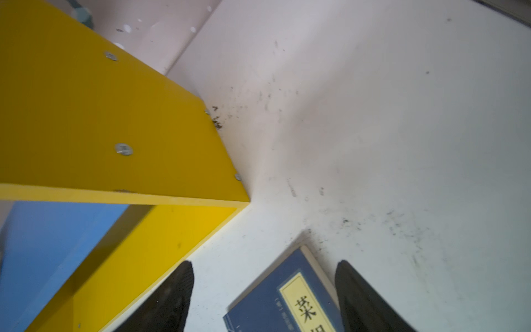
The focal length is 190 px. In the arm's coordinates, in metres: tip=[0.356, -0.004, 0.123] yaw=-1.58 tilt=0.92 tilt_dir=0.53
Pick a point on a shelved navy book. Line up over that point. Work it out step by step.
Shelved navy book: at (292, 300)
Spot straight below the gripper: (324, 246)
Offset right in the image: about -0.031 m
Offset up in the image: about -0.045 m
Image right, in the arm's axes = (cos(yaw), sin(yaw)) = (cos(-1.58), sin(-1.58)) = (-0.009, -1.000)
Image up, in the arm's axes = (-sin(yaw), cos(yaw)) = (1.000, -0.009)
Move = offset right * image right + offset up * image up = -0.031 * (-0.009, -1.000) + (-0.045) * (1.000, -0.009) = (-0.045, 0.031) m
Goal = tip + move = (0.356, -0.004) + (-0.045, 0.031) = (0.311, 0.027) m
Length of the move = sqrt((-0.045)^2 + 0.031^2) = 0.055 m
Already lined up (within 0.02 m)? 0.055 >= 0.02, so no
